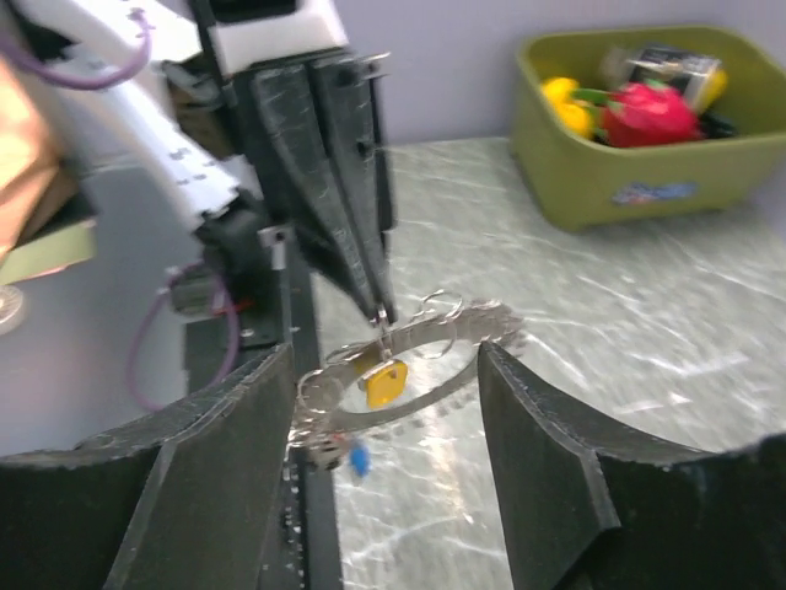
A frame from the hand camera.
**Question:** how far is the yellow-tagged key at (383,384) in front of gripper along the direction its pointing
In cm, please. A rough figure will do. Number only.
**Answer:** 3

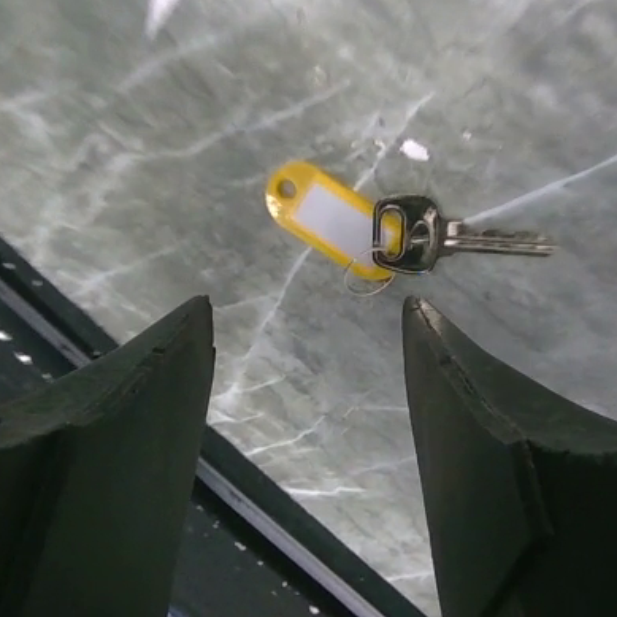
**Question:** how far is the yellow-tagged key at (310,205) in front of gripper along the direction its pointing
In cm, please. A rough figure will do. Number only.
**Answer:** 5

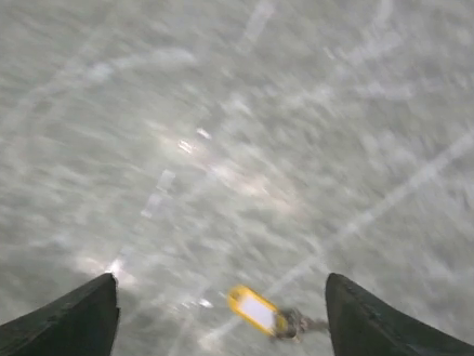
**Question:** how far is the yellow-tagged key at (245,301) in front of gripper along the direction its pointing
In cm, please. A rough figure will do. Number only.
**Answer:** 9

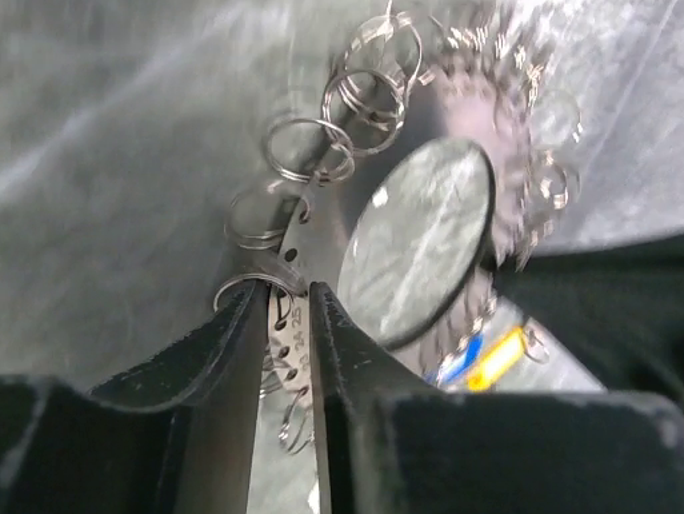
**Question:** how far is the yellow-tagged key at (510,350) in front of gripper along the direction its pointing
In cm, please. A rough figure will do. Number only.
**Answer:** 5

